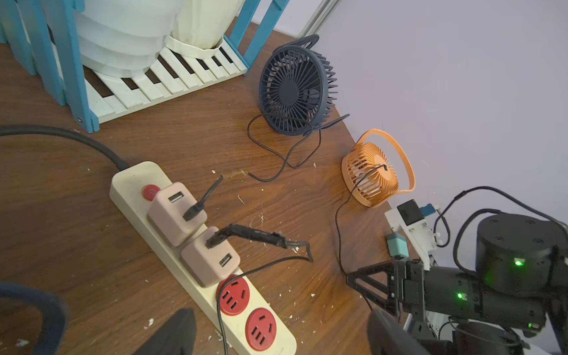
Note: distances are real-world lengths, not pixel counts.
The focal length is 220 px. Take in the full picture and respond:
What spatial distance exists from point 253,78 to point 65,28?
338 mm

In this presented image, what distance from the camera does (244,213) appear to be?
312 millimetres

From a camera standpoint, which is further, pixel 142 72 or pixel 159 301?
pixel 142 72

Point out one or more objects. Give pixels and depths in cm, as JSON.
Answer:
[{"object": "dark blue desk fan", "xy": [293, 91], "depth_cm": 37.9}, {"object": "cream power strip", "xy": [128, 183], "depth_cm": 21.1}, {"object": "orange desk fan", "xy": [370, 173], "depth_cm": 47.2}]

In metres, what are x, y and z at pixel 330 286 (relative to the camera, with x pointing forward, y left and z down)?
(0.349, -0.074, 0.163)

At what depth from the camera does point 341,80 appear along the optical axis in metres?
0.67

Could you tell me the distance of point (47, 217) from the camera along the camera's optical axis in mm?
190

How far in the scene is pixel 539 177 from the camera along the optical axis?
47.0 cm

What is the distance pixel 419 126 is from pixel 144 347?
2.177 feet

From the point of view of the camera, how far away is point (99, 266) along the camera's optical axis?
0.20 meters

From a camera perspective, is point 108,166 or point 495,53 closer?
point 108,166

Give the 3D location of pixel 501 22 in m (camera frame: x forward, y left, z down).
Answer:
(0.460, -0.430, -0.287)

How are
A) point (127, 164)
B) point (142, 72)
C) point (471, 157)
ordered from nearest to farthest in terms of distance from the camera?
point (127, 164) → point (142, 72) → point (471, 157)

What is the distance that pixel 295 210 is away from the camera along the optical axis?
1.231 feet

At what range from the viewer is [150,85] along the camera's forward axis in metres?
0.28

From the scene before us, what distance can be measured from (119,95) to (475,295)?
0.47m

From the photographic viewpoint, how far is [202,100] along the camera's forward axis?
356 mm

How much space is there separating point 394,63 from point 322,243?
0.48m
